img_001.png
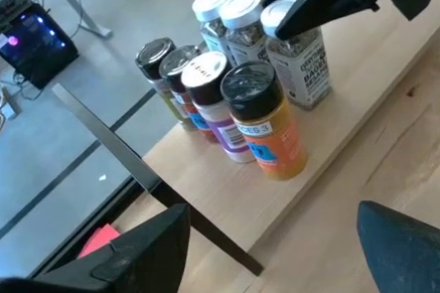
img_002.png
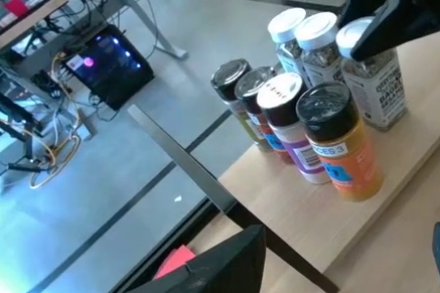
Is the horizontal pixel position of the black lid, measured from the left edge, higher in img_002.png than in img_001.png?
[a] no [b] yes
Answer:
[b] yes
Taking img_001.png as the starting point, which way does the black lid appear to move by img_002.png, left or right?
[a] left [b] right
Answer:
[b] right
